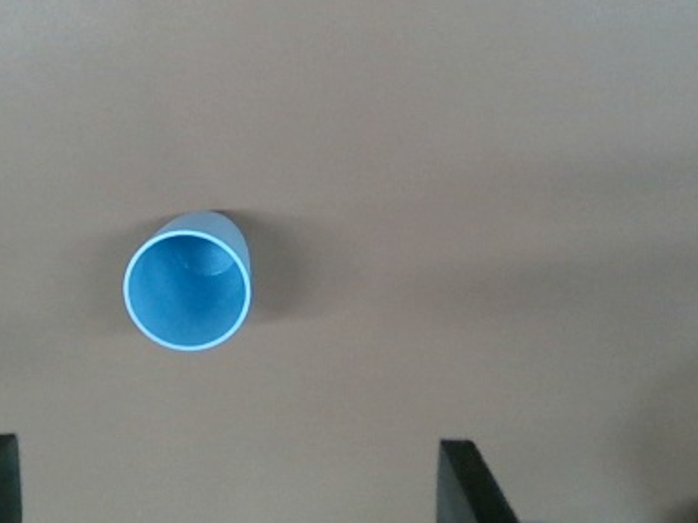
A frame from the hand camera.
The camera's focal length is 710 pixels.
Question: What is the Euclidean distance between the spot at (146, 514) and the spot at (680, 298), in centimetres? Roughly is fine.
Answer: 46 cm

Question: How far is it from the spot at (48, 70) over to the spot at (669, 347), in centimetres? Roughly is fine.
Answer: 52 cm

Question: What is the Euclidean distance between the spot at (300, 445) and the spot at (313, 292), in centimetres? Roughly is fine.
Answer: 13 cm

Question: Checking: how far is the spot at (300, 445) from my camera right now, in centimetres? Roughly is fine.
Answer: 59 cm

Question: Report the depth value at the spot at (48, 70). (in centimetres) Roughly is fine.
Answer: 48 cm

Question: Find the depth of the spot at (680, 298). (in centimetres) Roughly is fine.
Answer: 57 cm

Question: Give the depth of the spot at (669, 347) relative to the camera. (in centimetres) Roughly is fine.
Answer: 58 cm

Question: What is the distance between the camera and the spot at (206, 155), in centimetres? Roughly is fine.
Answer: 51 cm

